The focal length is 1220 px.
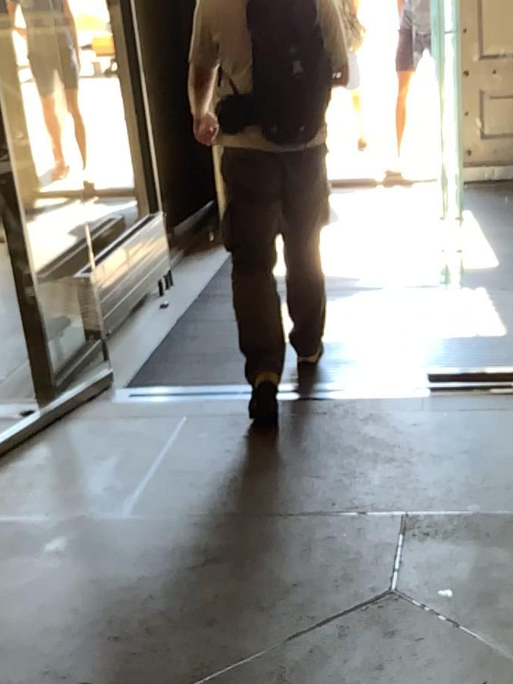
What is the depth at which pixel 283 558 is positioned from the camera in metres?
3.42

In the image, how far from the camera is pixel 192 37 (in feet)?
15.0

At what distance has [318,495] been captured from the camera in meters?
3.78

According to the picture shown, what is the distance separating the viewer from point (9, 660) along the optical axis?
305 centimetres

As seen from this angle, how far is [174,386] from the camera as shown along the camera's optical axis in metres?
4.89

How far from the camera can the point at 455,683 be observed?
275 centimetres

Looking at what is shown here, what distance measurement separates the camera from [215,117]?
452 cm

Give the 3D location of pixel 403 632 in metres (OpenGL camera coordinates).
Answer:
(0.37, -0.72, -2.98)

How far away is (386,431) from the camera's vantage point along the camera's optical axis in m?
4.20

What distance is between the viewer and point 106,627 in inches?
124
